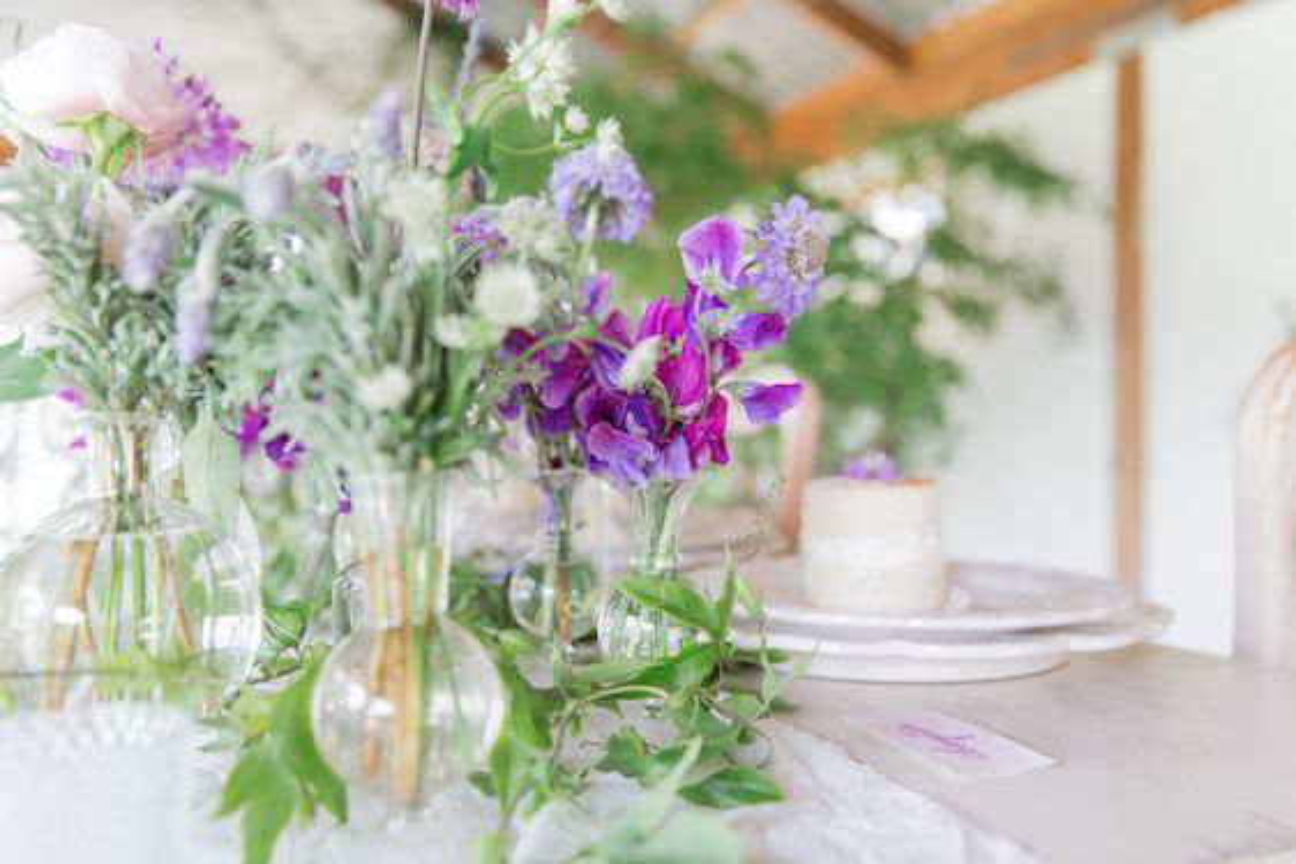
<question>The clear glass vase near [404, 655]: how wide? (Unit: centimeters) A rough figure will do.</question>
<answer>Roughly 7cm.</answer>
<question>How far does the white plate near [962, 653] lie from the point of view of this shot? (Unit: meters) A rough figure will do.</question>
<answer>About 0.95m from the camera.</answer>
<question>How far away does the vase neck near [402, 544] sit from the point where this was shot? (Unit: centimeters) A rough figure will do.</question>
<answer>The camera is 71cm from the vase neck near [402, 544].</answer>
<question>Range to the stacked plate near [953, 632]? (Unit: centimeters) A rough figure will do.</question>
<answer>The depth is 100cm.</answer>
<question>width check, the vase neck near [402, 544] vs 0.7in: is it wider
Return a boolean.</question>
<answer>True</answer>
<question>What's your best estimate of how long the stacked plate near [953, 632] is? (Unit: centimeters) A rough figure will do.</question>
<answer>Probably 25cm.</answer>
